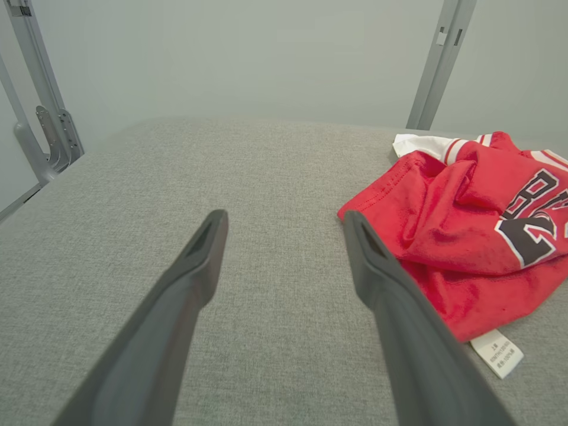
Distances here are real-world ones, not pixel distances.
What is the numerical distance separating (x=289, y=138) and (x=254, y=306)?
24.5cm

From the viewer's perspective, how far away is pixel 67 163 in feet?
2.543

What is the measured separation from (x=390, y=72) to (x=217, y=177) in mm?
581

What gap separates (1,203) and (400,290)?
831mm

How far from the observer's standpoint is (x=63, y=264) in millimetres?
208

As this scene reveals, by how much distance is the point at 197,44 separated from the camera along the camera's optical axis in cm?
63.1

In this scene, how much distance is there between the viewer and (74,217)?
247 millimetres

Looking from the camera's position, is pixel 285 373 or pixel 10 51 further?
pixel 10 51

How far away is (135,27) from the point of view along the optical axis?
23.68 inches

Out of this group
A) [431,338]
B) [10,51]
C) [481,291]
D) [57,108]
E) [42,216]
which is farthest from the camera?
[57,108]

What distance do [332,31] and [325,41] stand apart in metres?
0.025

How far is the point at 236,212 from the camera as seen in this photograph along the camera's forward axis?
26.0 centimetres

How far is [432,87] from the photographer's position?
0.706 m

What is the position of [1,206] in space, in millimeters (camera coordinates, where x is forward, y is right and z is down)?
(598, -617, -14)

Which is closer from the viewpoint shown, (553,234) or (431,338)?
(431,338)

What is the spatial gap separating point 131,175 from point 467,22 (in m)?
0.740

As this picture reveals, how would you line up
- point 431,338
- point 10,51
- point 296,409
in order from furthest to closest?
1. point 10,51
2. point 296,409
3. point 431,338

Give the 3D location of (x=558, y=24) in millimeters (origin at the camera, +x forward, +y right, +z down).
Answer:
(609, 607, -417)

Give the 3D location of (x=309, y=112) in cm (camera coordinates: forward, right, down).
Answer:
(74.7, 6.5, -25.8)

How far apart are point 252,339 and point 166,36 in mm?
683

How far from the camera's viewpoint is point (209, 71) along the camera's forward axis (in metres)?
0.670

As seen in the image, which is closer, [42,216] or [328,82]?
[42,216]

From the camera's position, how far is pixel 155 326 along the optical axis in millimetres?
65
